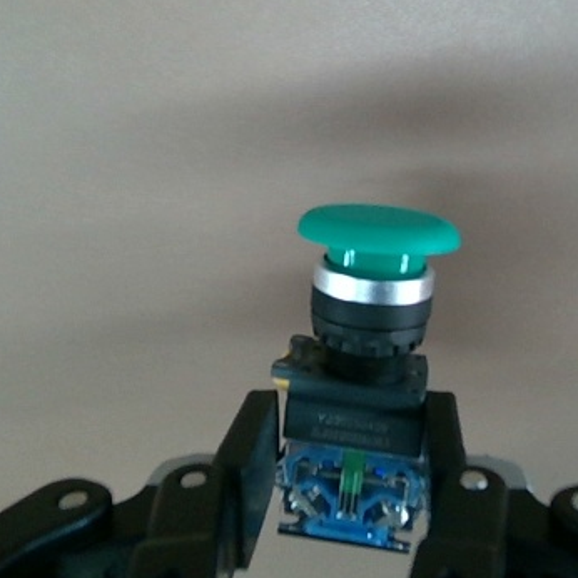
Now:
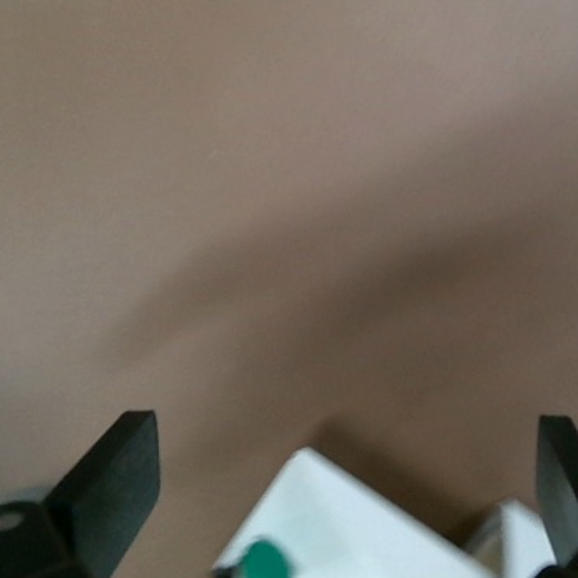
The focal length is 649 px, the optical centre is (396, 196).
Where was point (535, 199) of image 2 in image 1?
[178, 359]
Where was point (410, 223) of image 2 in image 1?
out of view
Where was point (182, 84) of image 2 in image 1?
out of view
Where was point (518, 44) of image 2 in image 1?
[212, 142]
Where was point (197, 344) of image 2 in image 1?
out of view
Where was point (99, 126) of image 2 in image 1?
out of view
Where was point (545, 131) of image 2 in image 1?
[216, 275]
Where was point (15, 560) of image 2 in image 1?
on the gripper
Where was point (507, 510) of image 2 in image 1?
out of view
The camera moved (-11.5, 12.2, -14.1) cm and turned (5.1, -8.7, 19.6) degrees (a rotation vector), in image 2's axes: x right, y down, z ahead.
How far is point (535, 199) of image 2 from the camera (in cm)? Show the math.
Match in image 1: (178, 359)
Lens distortion: small
Without the rotation = (178, 359) rotated by (-5.1, 8.7, -19.6) degrees = (352, 463)
Shift in y = 463 - 199 = 264 px
Pixels from centre = 463 - 196 = 267 px
Depth = (focal length × move down - pixels from centre × move ahead) / shift = (649 × 12.2 - 267 × (-14.1)) / 264 = (7917.8 - (-3764.7)) / 264 = 11682.5 / 264 = 44.3 cm
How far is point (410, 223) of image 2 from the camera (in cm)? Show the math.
Match in image 1: out of view, so can't triangulate
Estimated depth ≈ 45.7 cm
